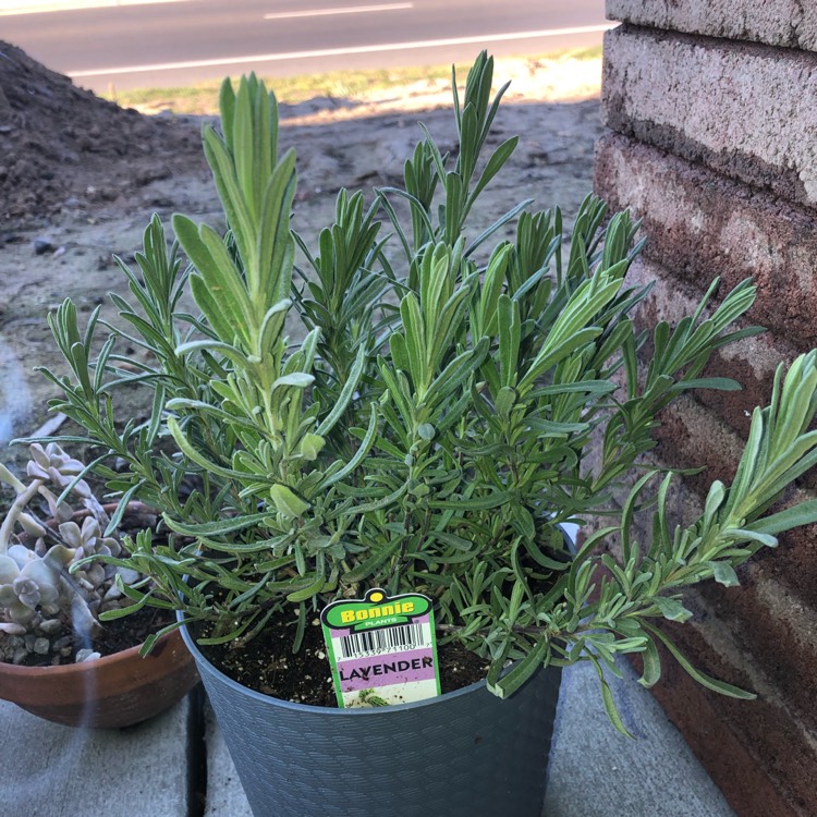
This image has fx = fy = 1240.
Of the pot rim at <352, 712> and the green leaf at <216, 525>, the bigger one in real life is the pot rim.
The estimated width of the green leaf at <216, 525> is 0.8 cm.
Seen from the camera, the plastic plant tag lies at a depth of 69.8 cm.
